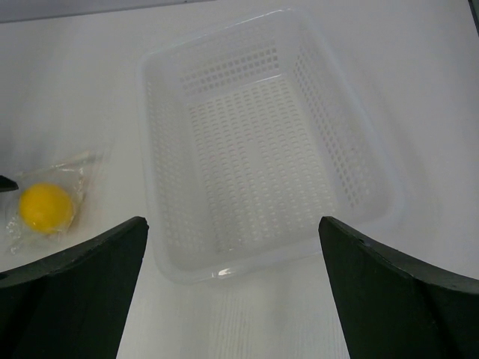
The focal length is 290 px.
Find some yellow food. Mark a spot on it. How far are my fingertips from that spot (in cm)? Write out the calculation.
Where the fingertips would meet: pixel (232, 221), depth: about 14.9 cm
Yellow food: pixel (46, 209), depth: about 41.6 cm
Forward = object depth - fingertip depth = 41.6 - 14.9 = 26.7 cm
Right of the fingertips: about -27.4 cm
Down from the fingertips: about 1.9 cm
Distance = sqrt(forward^2 + right^2 + down^2) = sqrt(26.7^2 + (-27.4)^2 + 1.9^2) = 38.3 cm
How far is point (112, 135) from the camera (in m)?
0.515
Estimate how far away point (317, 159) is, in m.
0.426
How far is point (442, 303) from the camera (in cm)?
6.2
